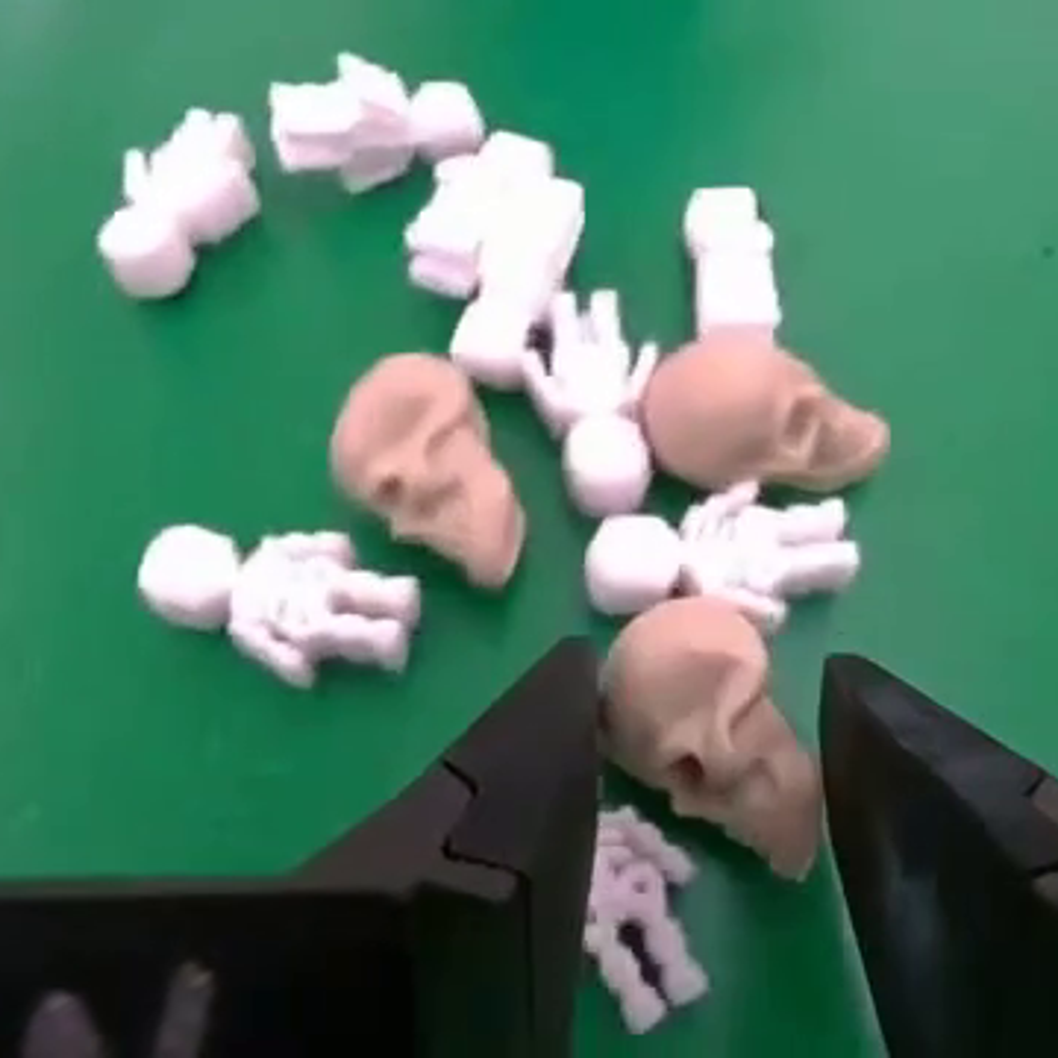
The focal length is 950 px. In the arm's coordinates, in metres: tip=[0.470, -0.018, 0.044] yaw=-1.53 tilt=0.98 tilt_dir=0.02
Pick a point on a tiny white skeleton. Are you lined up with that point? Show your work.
Tiny white skeleton: pixel (645, 865)
Going straight down, the gripper lands at: (705, 695)
Gap right in the picture: about -0.007 m
Gap up in the picture: about -0.017 m
Picture right, in the arm's axes = (cos(yaw), sin(yaw)) = (cos(-1.53), sin(-1.53)) = (0.041, -0.999)
Picture up, in the arm's axes = (-sin(yaw), cos(yaw)) = (0.999, 0.041)
Move = gap right * picture right + gap up * picture up = -0.007 * (0.041, -0.999) + (-0.017) * (0.999, 0.041) = (-0.017, 0.006) m
New position = tip + move = (0.470, -0.018) + (-0.017, 0.006) = (0.453, -0.012) m
Distance to move = sqrt((-0.017)^2 + 0.006^2) = 0.018 m
Lined up (within 0.02 m)? 0.018 < 0.02, so yes
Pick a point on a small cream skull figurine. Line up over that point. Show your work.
Small cream skull figurine: pixel (409, 451)
Going straight down, the gripper lands at: (705, 695)
Gap right in the picture: about -0.038 m
Gap up in the picture: about 0.032 m
Picture right, in the arm's axes = (cos(yaw), sin(yaw)) = (cos(-1.53), sin(-1.53)) = (0.041, -0.999)
Picture up, in the arm's axes = (-sin(yaw), cos(yaw)) = (0.999, 0.041)
Move = gap right * picture right + gap up * picture up = -0.038 * (0.041, -0.999) + 0.032 * (0.999, 0.041) = (0.030, 0.039) m
New position = tip + move = (0.470, -0.018) + (0.030, 0.039) = (0.500, 0.021) m
Distance to move = sqrt(0.030^2 + 0.039^2) = 0.049 m
Lined up before moving (within 0.02 m)? 0.049 >= 0.02, so no
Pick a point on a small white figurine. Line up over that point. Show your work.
Small white figurine: pixel (304, 606)
Going straight down, the gripper lands at: (705, 695)
Gap right in the picture: about -0.050 m
Gap up in the picture: about 0.012 m
Picture right, in the arm's axes = (cos(yaw), sin(yaw)) = (cos(-1.53), sin(-1.53)) = (0.041, -0.999)
Picture up, in the arm's axes = (-sin(yaw), cos(yaw)) = (0.999, 0.041)
Move = gap right * picture right + gap up * picture up = -0.050 * (0.041, -0.999) + 0.012 * (0.999, 0.041) = (0.010, 0.050) m
New position = tip + move = (0.470, -0.018) + (0.010, 0.050) = (0.480, 0.032) m
Distance to move = sqrt(0.010^2 + 0.050^2) = 0.051 m
Lined up before moving (within 0.02 m)? 0.051 >= 0.02, so no
